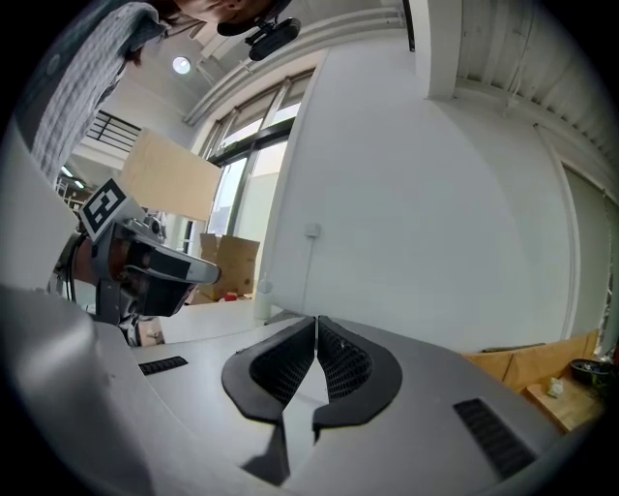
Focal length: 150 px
Query: I'd like the distance from the camera to the spot at pixel column 410, row 174.
a) 31.9 centimeters
b) 68.5 centimeters
Result: b
Query: Is the spot at pixel column 402, row 158 nearer the camera than the spot at pixel column 252, row 154, or is it the reverse?
a) the spot at pixel column 252, row 154
b) the spot at pixel column 402, row 158
Result: b
Query: distance the spot at pixel column 409, row 144 and the spot at pixel column 240, row 138
a) 164.6 centimeters
b) 286.4 centimeters
Result: b
Query: If you measured from the camera, how much farther would the spot at pixel column 240, row 138 be than the spot at pixel column 409, row 144?
a) 540.9 centimeters
b) 79.0 centimeters
c) 150.0 centimeters
d) 284.8 centimeters
Result: c
Query: Please tell me the depth of the spot at pixel column 309, row 290 as seen from the camera.
a) 51.8 centimeters
b) 31.7 centimeters
c) 84.5 centimeters
Result: c
Query: What distance is the spot at pixel column 401, row 185 from the camera at?
a) 70.1 centimeters
b) 310.4 centimeters
c) 147.5 centimeters
Result: a
Query: Say how far the spot at pixel column 410, row 174 is from the spot at pixel column 309, row 290.
a) 157.5 centimeters
b) 281.1 centimeters
c) 88.2 centimeters
d) 501.8 centimeters
Result: c
